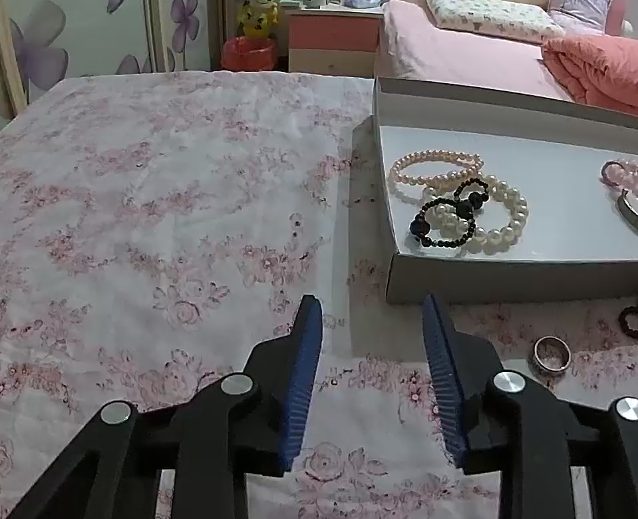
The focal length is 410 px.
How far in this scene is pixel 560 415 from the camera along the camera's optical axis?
2.54 inches

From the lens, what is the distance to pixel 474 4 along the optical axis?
156.7cm

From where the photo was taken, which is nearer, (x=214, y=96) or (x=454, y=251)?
(x=454, y=251)

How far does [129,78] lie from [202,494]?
46.7 centimetres

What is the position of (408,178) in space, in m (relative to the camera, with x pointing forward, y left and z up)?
(0.262, -0.059, 0.053)

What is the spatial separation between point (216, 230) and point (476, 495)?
193 millimetres

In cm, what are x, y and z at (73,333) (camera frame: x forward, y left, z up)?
(18.3, 12.7, -4.2)

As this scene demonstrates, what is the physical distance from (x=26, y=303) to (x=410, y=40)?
157.3 cm

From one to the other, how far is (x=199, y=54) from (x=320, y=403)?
2016 millimetres

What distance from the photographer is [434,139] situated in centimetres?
31.2

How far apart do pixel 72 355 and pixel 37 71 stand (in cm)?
91.8

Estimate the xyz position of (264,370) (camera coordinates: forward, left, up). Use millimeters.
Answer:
(91, 13, -25)

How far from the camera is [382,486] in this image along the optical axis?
141mm

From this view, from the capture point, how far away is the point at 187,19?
1534mm

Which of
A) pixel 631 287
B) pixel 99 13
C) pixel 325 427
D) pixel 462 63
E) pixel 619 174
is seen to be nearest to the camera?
pixel 325 427

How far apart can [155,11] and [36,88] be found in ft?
2.280

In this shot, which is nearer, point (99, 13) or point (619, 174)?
point (619, 174)

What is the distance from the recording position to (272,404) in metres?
0.081

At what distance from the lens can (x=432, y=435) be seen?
0.511ft

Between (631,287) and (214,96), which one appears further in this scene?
(214,96)

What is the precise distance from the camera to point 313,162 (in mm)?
286

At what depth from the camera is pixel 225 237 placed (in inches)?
9.22

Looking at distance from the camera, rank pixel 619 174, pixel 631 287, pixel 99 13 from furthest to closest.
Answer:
pixel 99 13, pixel 619 174, pixel 631 287
